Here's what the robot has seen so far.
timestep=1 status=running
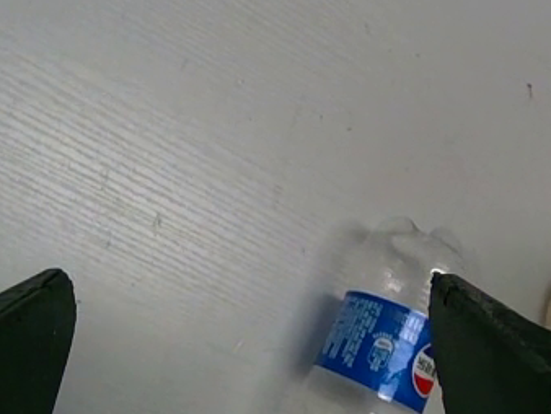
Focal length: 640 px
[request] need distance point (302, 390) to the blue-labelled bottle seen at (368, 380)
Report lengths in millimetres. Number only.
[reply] 42
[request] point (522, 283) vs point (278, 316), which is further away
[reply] point (522, 283)
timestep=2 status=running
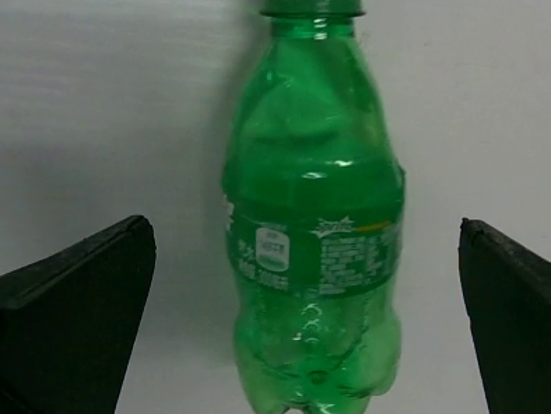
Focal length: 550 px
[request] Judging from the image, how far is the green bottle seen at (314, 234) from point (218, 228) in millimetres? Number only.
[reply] 65
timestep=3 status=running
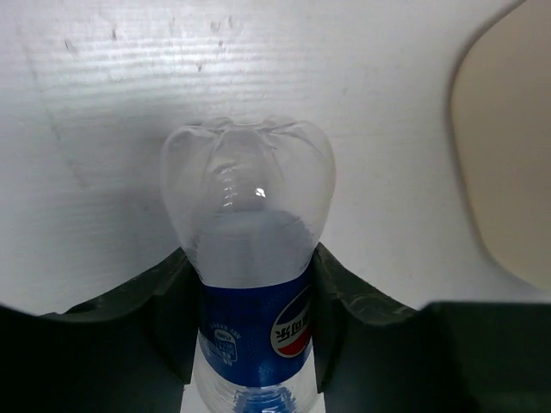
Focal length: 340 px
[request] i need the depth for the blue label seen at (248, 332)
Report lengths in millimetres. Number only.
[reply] 113
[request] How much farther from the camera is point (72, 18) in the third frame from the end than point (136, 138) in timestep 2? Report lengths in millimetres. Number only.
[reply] 103
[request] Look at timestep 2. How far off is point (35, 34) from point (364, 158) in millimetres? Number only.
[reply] 109
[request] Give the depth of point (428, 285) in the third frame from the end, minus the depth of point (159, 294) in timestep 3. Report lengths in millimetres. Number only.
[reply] 225
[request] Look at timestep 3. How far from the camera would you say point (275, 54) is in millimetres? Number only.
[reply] 158
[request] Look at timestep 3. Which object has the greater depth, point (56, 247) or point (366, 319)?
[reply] point (56, 247)
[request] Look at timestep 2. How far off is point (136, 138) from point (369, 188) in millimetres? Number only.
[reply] 85
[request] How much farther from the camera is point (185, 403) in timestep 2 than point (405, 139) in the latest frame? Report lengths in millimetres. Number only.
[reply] 56
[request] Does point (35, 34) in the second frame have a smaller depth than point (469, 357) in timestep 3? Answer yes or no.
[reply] No.
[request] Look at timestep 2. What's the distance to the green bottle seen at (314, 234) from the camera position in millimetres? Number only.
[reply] 161
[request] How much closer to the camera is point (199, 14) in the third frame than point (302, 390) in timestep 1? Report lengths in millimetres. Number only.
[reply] 175
